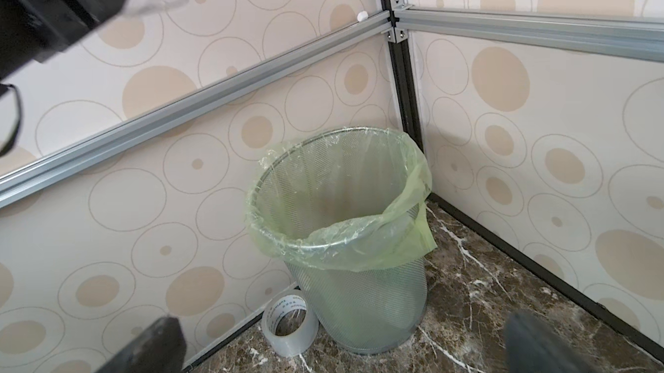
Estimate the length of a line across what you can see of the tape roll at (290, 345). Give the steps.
Physical span ≈ 10.3 cm
Edges: (272, 301), (306, 349)
Apparent span = √((306 - 272)² + (349 - 301)²) = 59 px
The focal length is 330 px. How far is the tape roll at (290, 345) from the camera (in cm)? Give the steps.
Distance from the camera = focal length × physical span / apparent span = 330 × 10.3 / 59 = 57.6 cm
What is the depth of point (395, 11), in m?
0.63
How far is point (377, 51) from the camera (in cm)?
68.6
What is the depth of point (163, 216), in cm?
56.7
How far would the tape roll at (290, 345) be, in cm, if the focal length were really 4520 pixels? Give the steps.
Distance from the camera = focal length × physical span / apparent span = 4520 × 10.3 / 59 = 789.1 cm
